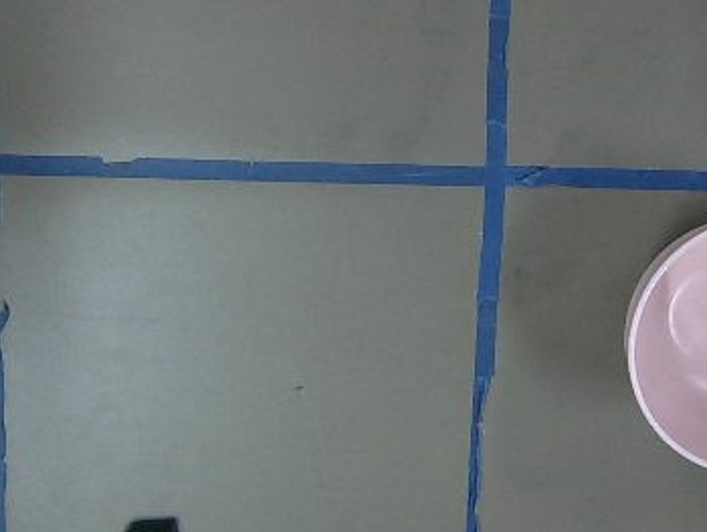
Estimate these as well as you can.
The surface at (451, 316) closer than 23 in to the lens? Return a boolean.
True
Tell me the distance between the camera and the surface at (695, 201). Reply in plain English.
The camera's distance to the surface at (695, 201) comes out to 17.8 in.
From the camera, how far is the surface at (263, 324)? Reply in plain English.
The surface at (263, 324) has a depth from the camera of 18.5 in.
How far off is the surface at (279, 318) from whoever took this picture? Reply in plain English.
The surface at (279, 318) appears at a camera distance of 18.4 in.
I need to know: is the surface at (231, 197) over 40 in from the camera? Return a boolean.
False
